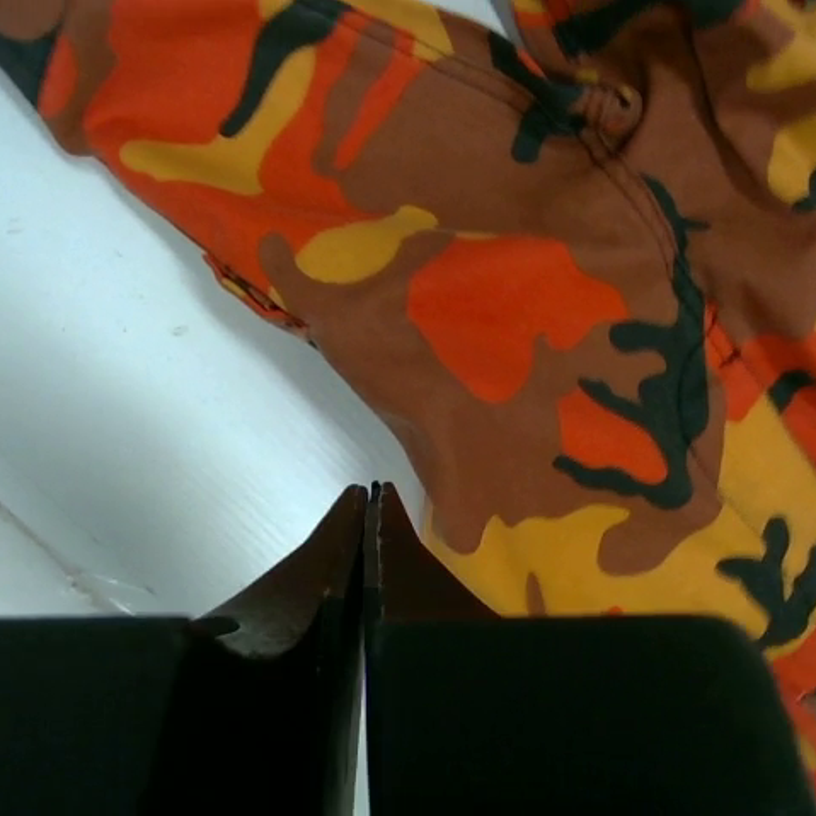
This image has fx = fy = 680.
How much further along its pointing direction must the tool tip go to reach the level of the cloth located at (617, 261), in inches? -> 5.8 inches
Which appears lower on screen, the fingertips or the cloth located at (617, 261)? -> the fingertips
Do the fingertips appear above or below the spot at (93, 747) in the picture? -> above
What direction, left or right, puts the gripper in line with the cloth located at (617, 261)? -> right
